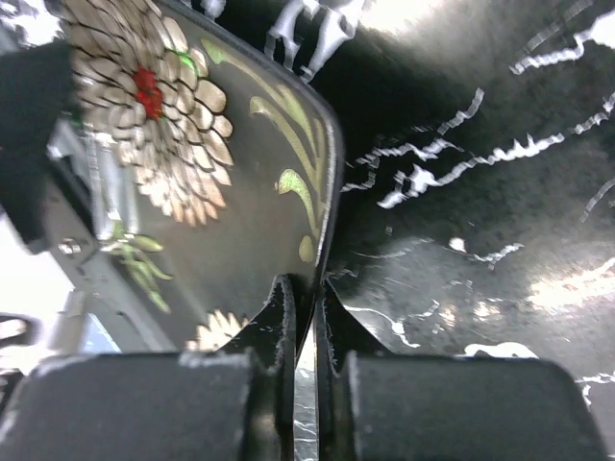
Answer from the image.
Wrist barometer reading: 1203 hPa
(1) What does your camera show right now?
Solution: A dark dish or tray with a painted flower design lies on a black, white-veined marble-look surface, right by the gripper's fingers.
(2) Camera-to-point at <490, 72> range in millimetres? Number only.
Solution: 123
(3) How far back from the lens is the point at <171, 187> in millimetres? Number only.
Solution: 221
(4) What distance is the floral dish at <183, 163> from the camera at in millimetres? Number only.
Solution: 206
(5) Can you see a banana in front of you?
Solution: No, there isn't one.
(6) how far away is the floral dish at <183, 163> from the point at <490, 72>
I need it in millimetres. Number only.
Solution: 155
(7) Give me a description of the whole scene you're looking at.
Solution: Dark gripper fingers reach up from the bottom of the view toward the edge of a dark, curved dish or tray decorated with a large cream flower with a red centre and green leaves. The surface around it is glossy black with white marble-like veins and bright reflections. Some blurry grey and metallic items fill the left edge.
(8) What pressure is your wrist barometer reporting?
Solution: 1203 hPa
